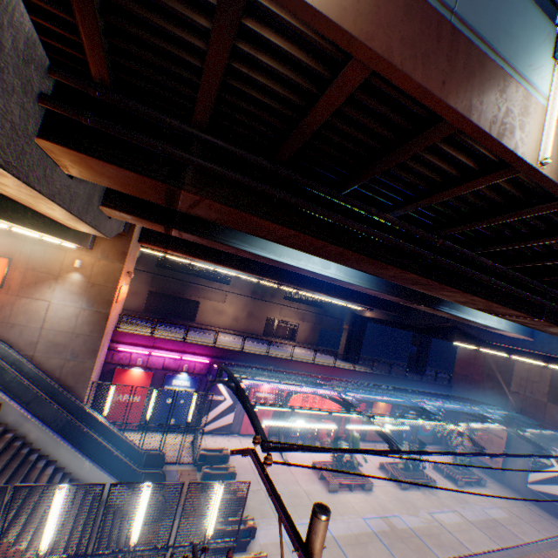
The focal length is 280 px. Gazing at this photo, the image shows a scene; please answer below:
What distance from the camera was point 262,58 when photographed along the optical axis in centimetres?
422

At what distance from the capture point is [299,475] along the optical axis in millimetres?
20672

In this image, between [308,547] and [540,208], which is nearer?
[308,547]

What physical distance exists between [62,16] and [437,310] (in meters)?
19.1

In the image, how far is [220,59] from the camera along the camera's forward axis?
4055 mm

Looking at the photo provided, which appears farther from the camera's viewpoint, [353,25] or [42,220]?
[42,220]

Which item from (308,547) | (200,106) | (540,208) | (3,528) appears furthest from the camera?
(3,528)

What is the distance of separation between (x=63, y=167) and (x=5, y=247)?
1285 cm

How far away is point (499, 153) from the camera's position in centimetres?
467

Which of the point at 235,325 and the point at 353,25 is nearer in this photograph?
the point at 353,25

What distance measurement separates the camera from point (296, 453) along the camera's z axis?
77.6 ft

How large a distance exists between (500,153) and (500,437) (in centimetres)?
3502

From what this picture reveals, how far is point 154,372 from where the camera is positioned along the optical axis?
21.6 meters

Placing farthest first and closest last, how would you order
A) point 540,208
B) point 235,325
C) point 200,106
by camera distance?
point 235,325, point 540,208, point 200,106

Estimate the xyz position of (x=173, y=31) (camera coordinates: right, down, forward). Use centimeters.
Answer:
(-154, -361, 408)

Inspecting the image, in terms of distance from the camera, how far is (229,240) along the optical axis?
11734 millimetres

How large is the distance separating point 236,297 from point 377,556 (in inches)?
1360

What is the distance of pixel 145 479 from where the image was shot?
607 inches

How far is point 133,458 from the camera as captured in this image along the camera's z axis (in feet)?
55.5

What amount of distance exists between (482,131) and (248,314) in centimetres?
4320

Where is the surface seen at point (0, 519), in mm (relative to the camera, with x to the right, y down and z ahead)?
(-8253, 7116, 8266)

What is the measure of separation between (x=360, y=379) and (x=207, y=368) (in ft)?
52.2

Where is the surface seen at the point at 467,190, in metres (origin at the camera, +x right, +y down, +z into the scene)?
(3.97, -1.86, 5.87)
